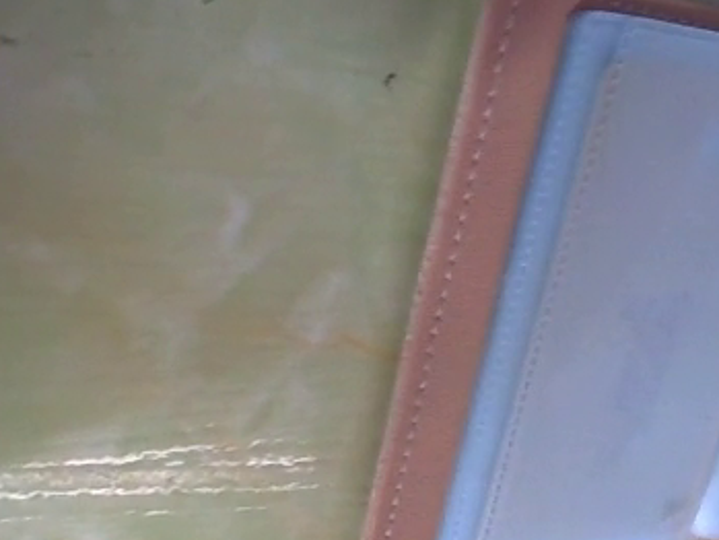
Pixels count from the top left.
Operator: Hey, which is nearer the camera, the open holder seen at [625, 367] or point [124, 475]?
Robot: Point [124, 475].
